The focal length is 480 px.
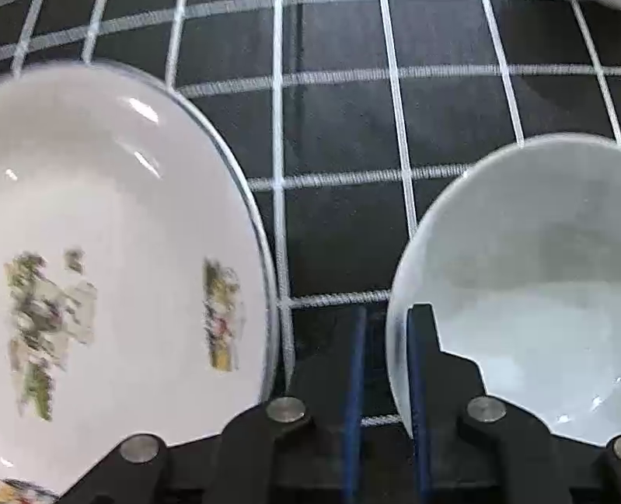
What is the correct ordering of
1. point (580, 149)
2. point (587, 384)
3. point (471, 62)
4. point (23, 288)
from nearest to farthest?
point (580, 149) → point (587, 384) → point (23, 288) → point (471, 62)

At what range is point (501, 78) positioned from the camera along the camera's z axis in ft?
0.613

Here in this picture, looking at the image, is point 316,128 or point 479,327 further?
point 316,128

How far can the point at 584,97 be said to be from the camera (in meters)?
0.182

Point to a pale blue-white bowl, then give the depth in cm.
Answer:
(563,292), 14.6 cm

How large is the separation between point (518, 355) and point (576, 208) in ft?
0.176

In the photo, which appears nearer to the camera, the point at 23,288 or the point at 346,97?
the point at 23,288

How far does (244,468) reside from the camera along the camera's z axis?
0.068 meters

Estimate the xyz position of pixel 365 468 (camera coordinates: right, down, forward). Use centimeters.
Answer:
(1.8, 8.0, 16.2)

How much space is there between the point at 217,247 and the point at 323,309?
0.050m

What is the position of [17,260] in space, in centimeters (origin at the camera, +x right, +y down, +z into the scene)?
(-11.8, 0.7, 16.5)

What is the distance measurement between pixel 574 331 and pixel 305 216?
108 millimetres

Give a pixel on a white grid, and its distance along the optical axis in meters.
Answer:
(298,20), 0.201 meters

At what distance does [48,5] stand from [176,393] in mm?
225

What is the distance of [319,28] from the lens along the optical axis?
199 mm

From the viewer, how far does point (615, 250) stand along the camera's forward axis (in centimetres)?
13.7

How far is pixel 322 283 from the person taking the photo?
0.178 meters

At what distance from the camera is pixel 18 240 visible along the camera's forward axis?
167 millimetres

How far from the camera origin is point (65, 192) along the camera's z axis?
16.8 centimetres
